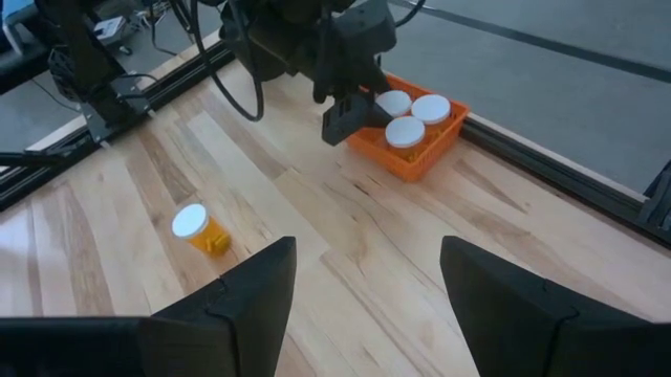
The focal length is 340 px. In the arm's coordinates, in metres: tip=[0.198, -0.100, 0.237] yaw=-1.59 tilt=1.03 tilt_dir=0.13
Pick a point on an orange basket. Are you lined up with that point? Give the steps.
Orange basket: at (409, 167)
Spot straight below the gripper: below the picture
Offset right in the picture ≈ 0.024 m
Offset up in the picture ≈ 0.205 m
Picture right, in the arm's axes = (cos(yaw), sin(yaw)) = (cos(-1.59), sin(-1.59)) = (-0.019, -1.000)
Picture up, in the arm's axes = (-sin(yaw), cos(yaw)) = (1.000, -0.019)
Move = offset right × picture right + offset up × picture up = 0.024 × (-0.019, -1.000) + 0.205 × (1.000, -0.019) = (0.205, -0.028) m
Target = tip + move = (0.198, -0.100) + (0.205, -0.028) = (0.403, -0.128) m
Distance to move = √(0.205² + (-0.028)²) = 0.207 m
Lined up (within 0.02 m)? 0.207 ≥ 0.02, so no
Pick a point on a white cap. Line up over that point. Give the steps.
White cap: at (432, 105)
Spot straight below the gripper: below the picture
Offset right in the picture ≈ 0.062 m
Offset up in the picture ≈ 0.278 m
Picture right, in the arm's axes = (cos(yaw), sin(yaw)) = (cos(-1.59), sin(-1.59)) = (-0.019, -1.000)
Picture up, in the arm's axes = (-sin(yaw), cos(yaw)) = (1.000, -0.019)
Move = offset right × picture right + offset up × picture up = 0.062 × (-0.019, -1.000) + 0.278 × (1.000, -0.019) = (0.277, -0.067) m
Target = tip + move = (0.198, -0.100) + (0.277, -0.067) = (0.475, -0.167) m
Distance to move = √(0.277² + (-0.067)²) = 0.285 m
Already lined up (within 0.02 m)? 0.285 ≥ 0.02, so no
